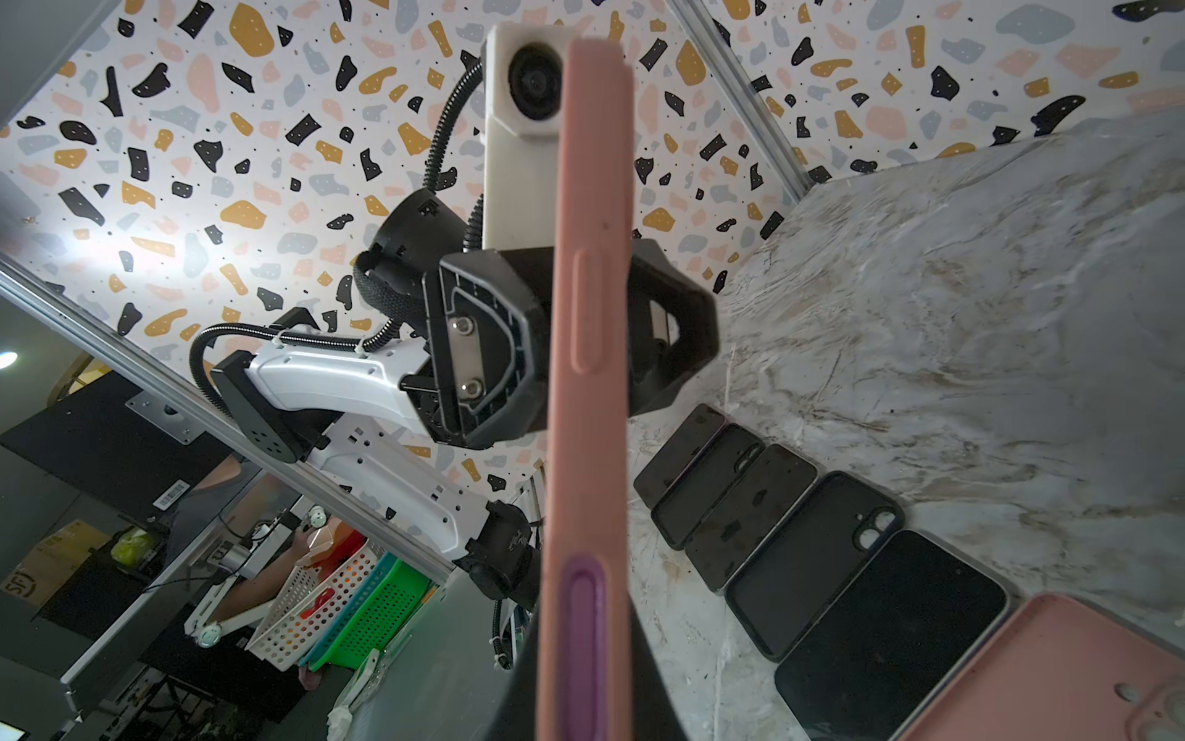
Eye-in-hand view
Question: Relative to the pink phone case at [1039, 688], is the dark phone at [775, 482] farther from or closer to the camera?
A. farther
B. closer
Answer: A. farther

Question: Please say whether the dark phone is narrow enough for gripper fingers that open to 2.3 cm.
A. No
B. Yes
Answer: A. No

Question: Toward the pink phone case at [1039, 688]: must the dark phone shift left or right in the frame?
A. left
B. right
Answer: B. right

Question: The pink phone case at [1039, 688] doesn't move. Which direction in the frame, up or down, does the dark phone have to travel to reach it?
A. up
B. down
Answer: B. down

